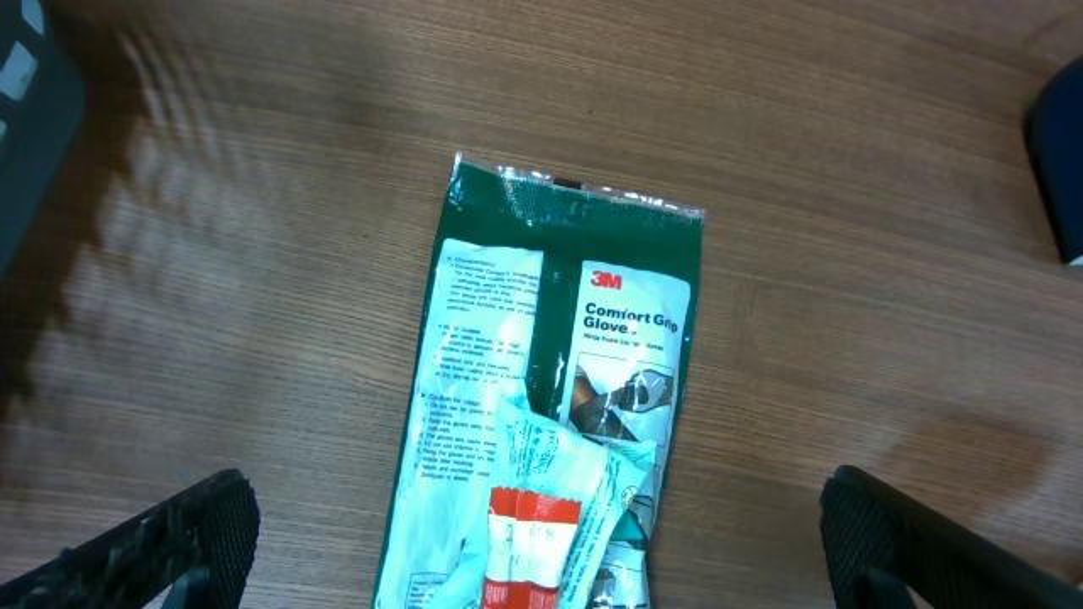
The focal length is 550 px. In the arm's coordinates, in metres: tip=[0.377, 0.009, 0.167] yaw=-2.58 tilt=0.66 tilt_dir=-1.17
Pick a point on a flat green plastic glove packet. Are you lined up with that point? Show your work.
Flat green plastic glove packet: pixel (576, 339)
Spot straight below the gripper: (502, 446)
Gap right in the picture ≈ 0.035 m
Gap up in the picture ≈ 0.051 m
Picture right, in the arm's axes = (cos(yaw), sin(yaw)) = (cos(-2.58), sin(-2.58)) = (-0.846, -0.533)
Picture up, in the arm's axes = (-sin(yaw), cos(yaw)) = (0.533, -0.846)
Move = gap right * picture right + gap up * picture up = 0.035 * (-0.846, -0.533) + 0.051 * (0.533, -0.846) = (-0.002, -0.062) m
Goal = tip + move = (0.377, 0.009) + (-0.002, -0.062) = (0.375, -0.053) m
Distance to move = sqrt((-0.002)^2 + (-0.062)^2) = 0.062 m
Lined up (within 0.02 m)? 0.062 >= 0.02, so no
